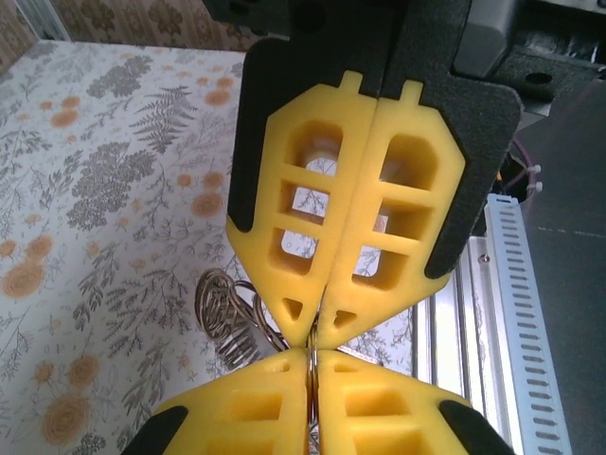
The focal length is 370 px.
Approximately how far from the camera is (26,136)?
551mm

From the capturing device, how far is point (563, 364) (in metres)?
0.349

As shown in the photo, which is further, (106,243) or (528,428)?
(106,243)

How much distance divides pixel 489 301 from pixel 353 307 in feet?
1.156

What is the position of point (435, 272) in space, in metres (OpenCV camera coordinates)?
(0.029, 0.010, 0.084)

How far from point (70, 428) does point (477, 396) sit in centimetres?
36.9

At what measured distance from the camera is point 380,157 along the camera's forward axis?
0.249 ft

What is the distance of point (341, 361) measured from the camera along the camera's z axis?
0.081 m

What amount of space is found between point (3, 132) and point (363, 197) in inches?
27.06

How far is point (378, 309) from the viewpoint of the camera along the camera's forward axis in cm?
8.8

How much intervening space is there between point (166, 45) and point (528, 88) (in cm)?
81.8

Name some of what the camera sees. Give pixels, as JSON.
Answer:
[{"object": "keyring", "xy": [227, 318]}]

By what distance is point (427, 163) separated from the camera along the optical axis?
0.079m

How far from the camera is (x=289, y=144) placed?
0.080 meters

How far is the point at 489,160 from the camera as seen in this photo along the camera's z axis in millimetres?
74

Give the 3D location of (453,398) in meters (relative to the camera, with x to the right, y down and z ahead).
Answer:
(0.026, 0.031, 0.066)

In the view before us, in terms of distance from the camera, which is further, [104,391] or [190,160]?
[190,160]
